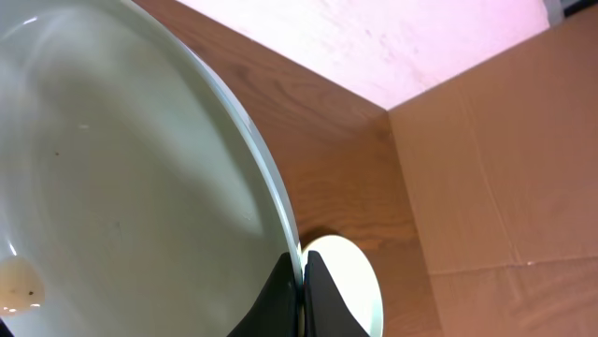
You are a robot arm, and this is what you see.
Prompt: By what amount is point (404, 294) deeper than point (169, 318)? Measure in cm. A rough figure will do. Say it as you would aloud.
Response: Forty-four centimetres.

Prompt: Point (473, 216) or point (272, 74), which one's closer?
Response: Point (272, 74).

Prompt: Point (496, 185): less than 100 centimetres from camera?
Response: Yes.

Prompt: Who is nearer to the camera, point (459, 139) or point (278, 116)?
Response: Point (278, 116).

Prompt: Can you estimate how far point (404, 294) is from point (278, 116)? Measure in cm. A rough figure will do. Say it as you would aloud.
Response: Forty centimetres.

